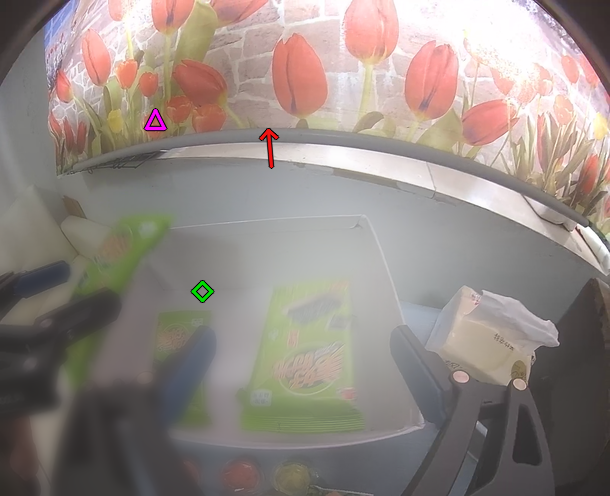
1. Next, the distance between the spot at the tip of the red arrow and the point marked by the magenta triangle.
7.5 in
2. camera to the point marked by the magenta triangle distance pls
10.0 in
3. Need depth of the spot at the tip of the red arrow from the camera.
9.8 in
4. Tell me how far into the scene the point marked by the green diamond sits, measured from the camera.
12.3 in
